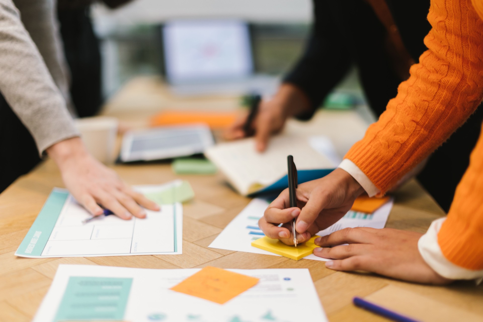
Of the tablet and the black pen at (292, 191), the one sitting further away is the tablet.
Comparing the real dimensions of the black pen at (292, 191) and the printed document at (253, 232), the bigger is the printed document.
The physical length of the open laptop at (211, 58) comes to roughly 39 centimeters.
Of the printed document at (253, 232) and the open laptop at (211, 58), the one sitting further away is the open laptop.
